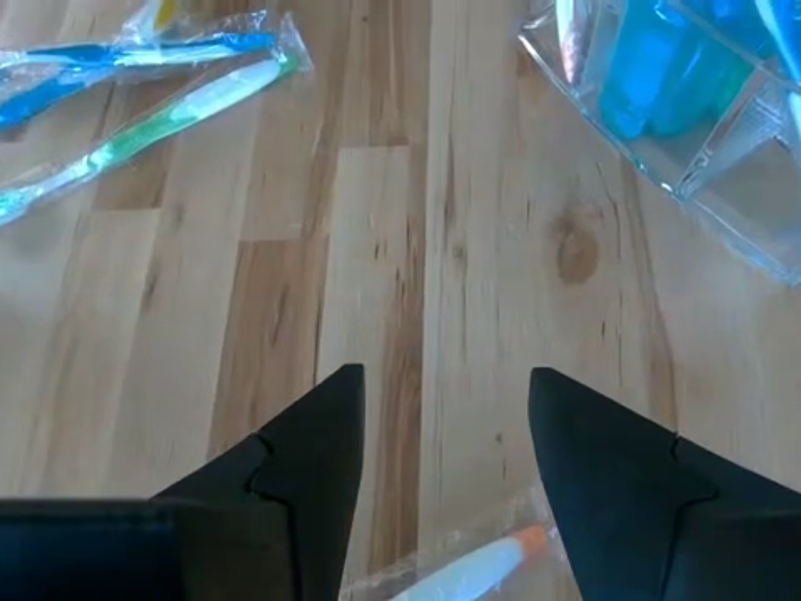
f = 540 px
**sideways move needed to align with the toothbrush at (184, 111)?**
Left by 12.2 centimetres.

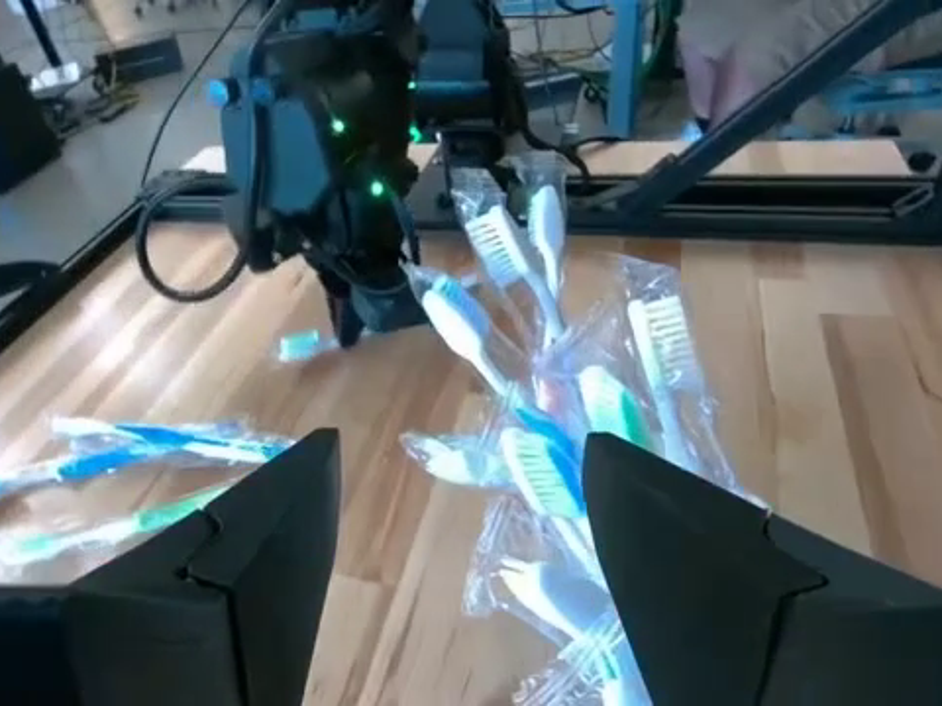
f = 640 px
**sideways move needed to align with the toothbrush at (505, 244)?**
Right by 3.0 centimetres.

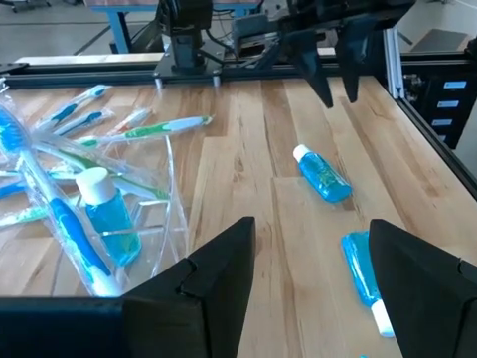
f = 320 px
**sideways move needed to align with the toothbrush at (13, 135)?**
Left by 16.9 centimetres.

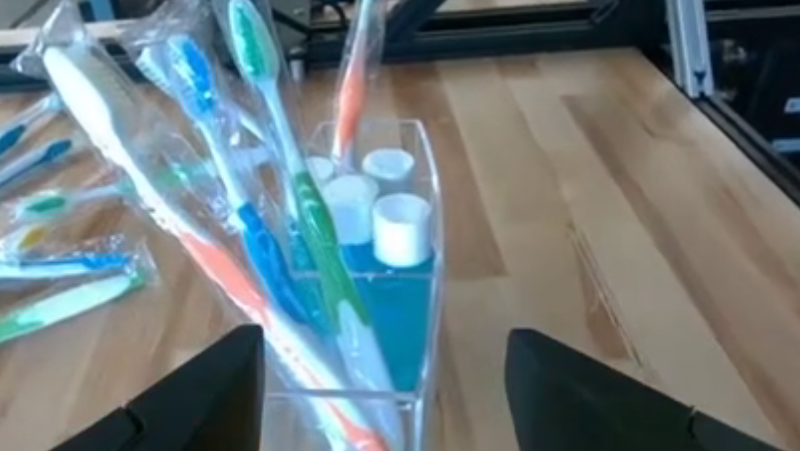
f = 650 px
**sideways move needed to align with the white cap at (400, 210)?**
Right by 1.7 centimetres.

